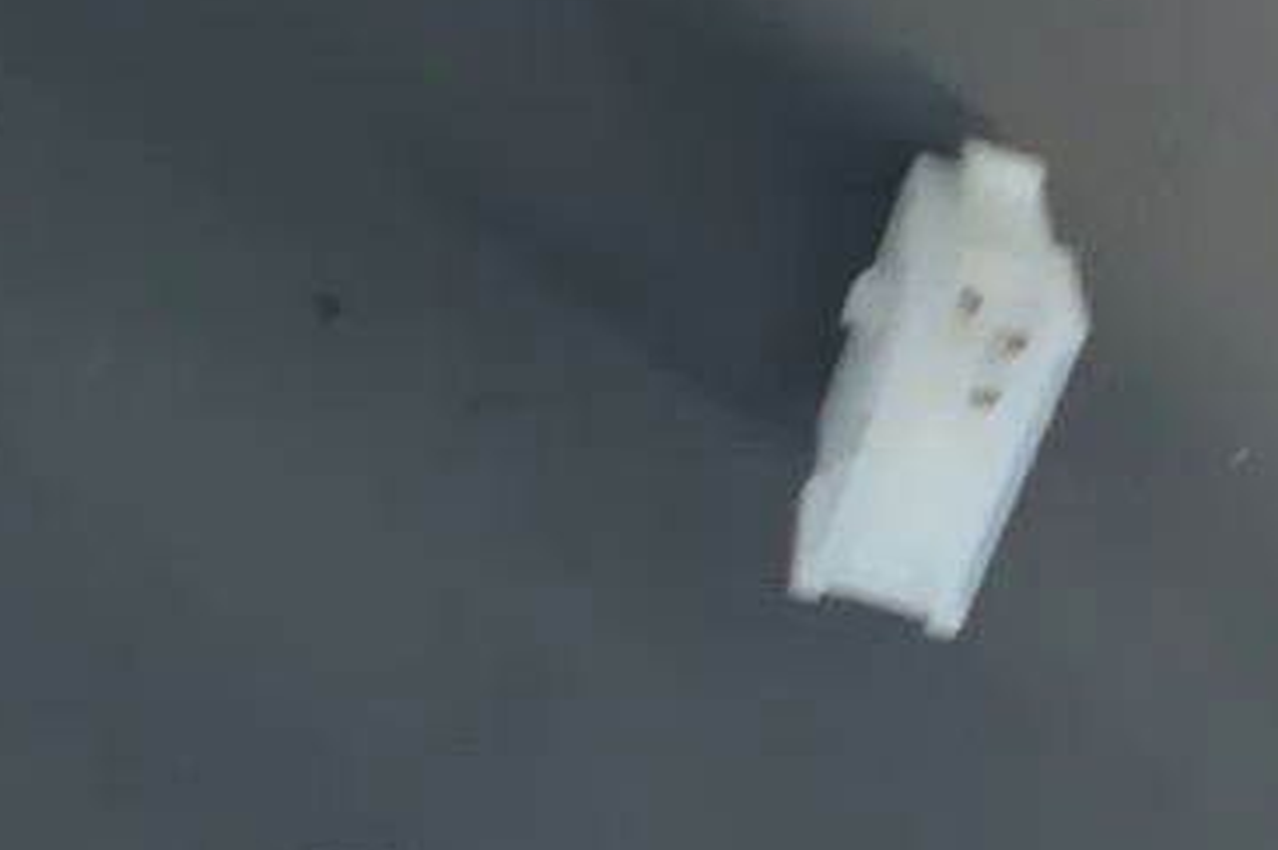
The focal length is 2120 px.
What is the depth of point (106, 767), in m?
0.180
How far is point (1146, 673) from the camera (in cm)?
17.4
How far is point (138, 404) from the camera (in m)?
0.164
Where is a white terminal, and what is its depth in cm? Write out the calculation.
Location: (968, 316)
Endpoints: (849, 596), (1034, 157)
Size in the image = √((1034 - 849)² + (596 - 157)²) = 476 px
True size ≈ 3.4 cm
Distance = focal length · true size / size in the image = 2120 · 3.4 / 476 = 15.1 cm
